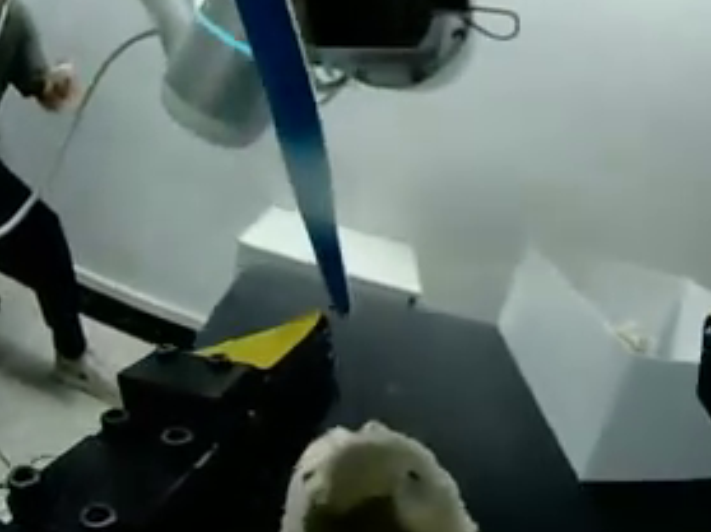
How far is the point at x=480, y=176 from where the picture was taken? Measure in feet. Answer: Depth: 5.2 ft.
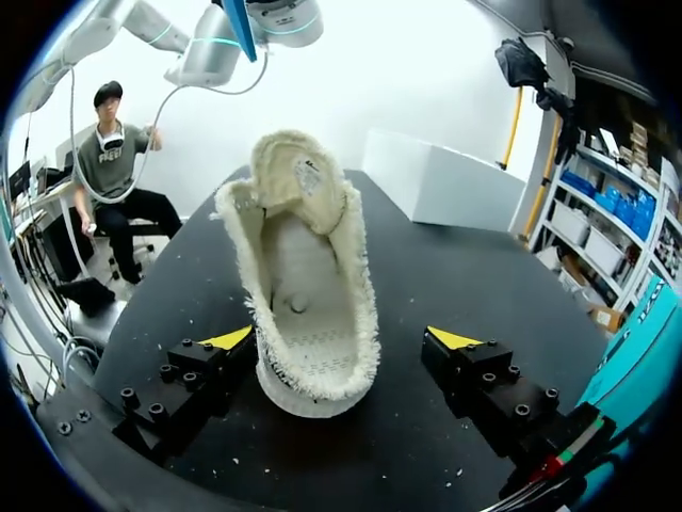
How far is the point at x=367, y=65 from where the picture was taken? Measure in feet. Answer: Depth: 3.6 ft.
